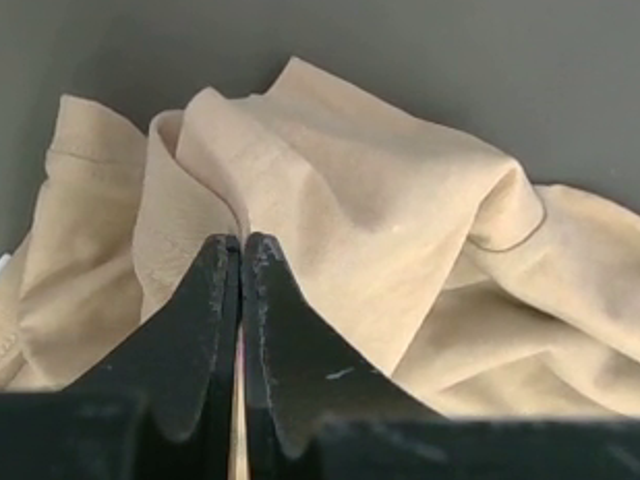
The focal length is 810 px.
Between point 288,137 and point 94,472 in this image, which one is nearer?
point 94,472

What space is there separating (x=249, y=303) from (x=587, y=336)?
0.222 meters

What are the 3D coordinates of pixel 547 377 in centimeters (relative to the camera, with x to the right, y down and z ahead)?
(8.2, 4.9, 31.1)

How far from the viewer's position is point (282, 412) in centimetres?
7.5

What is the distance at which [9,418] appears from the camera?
3.4 cm

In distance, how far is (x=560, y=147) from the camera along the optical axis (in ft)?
1.010

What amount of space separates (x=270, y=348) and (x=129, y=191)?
0.170 metres

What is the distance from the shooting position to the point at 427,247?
0.775 ft

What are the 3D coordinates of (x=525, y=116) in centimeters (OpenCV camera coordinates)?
(7.5, -4.6, 30.3)

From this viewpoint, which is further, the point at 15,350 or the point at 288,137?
the point at 15,350

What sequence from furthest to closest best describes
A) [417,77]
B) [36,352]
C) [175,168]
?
1. [417,77]
2. [36,352]
3. [175,168]

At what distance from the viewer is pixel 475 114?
29.7 centimetres

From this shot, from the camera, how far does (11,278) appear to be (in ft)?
0.855

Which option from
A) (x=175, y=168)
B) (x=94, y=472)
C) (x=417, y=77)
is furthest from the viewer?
(x=417, y=77)

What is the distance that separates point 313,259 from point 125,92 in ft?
0.311

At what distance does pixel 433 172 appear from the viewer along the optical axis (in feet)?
0.758

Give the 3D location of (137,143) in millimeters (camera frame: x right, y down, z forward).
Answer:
(-59, -31, 254)

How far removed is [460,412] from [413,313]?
76mm

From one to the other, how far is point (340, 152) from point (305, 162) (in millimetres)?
14

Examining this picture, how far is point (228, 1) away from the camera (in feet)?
0.884

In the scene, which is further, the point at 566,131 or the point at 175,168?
the point at 566,131

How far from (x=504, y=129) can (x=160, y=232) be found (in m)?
0.142

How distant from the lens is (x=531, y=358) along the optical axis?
306 mm
